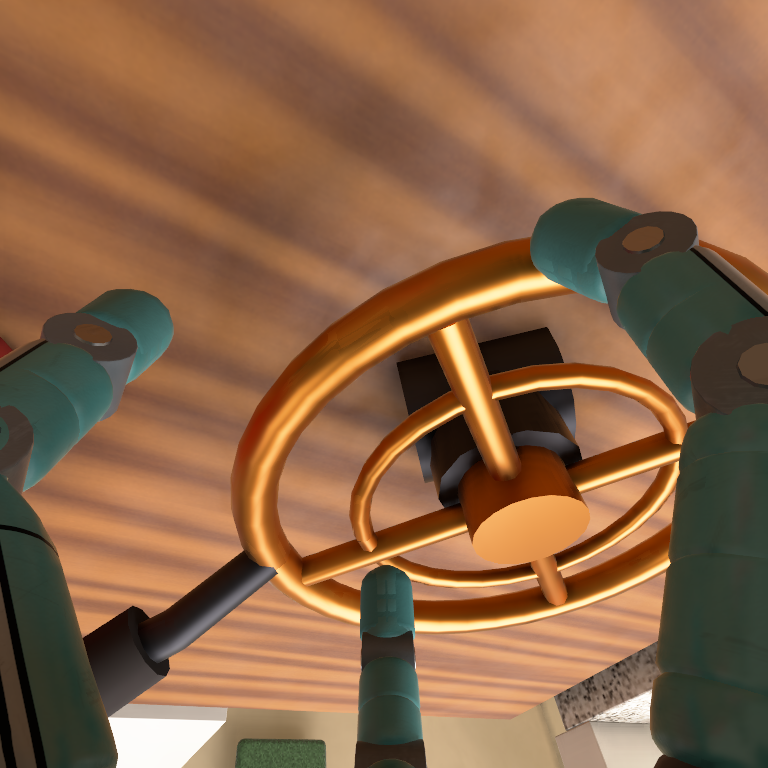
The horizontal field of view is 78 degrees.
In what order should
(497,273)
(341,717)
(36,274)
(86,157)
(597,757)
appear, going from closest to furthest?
(497,273) < (86,157) < (36,274) < (597,757) < (341,717)

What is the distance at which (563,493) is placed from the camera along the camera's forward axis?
16.3 centimetres

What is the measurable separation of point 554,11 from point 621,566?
230mm

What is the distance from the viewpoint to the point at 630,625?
1.467 ft

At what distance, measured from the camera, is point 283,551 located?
182mm

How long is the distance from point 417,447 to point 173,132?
0.141m

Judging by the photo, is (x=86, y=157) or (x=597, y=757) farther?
(x=597, y=757)

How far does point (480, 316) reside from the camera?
201 mm

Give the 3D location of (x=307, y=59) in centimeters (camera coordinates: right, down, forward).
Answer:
(-2.2, -9.3, 13.6)

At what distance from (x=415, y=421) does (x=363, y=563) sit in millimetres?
77

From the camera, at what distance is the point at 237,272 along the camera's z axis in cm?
17.5

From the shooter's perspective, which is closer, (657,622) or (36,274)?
(36,274)

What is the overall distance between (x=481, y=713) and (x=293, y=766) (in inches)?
65.26

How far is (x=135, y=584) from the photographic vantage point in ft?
0.986

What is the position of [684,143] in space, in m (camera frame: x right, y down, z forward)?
(0.104, -0.084, 0.165)

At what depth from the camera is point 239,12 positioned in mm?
128

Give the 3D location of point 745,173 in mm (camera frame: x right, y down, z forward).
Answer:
(133, -77, 174)

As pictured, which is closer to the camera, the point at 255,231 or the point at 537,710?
the point at 255,231

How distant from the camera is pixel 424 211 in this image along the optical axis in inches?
6.66

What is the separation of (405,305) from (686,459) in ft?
0.233

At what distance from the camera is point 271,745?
179.2 cm

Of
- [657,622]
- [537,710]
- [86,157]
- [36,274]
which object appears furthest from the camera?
[537,710]

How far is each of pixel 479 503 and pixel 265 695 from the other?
0.403 metres
